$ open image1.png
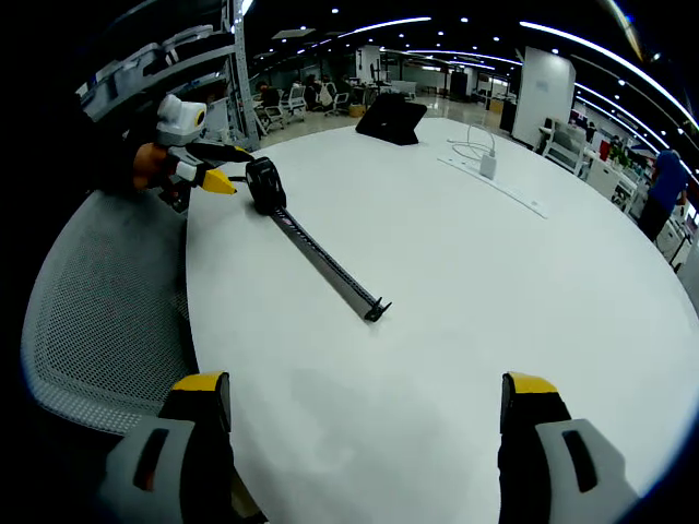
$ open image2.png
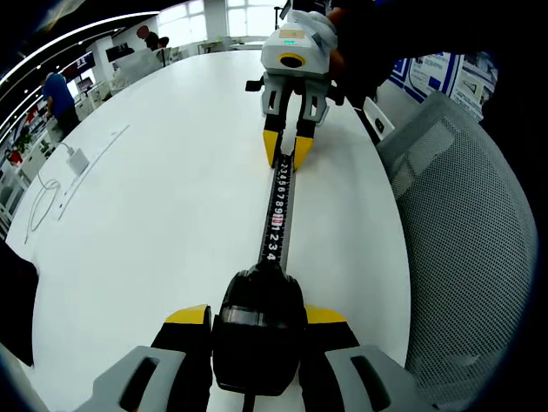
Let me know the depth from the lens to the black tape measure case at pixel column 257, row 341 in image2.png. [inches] roughly 2.5 inches
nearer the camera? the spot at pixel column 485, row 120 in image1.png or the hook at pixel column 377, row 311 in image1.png the hook at pixel column 377, row 311 in image1.png
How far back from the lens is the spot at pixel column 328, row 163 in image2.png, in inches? roughly 10.2 inches
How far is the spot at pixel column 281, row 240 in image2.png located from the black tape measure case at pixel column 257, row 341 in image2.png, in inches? roughly 4.7 inches
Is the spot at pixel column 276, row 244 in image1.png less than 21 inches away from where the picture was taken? yes
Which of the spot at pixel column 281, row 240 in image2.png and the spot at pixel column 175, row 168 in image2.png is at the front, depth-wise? the spot at pixel column 281, row 240 in image2.png
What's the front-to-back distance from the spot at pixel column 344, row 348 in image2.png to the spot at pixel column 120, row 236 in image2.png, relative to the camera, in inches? roughly 4.5 inches
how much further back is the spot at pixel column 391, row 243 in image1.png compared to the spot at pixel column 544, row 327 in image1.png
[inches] roughly 3.9 inches
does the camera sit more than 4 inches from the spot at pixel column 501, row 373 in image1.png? yes
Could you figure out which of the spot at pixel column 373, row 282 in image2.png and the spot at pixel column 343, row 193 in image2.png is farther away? the spot at pixel column 343, row 193 in image2.png
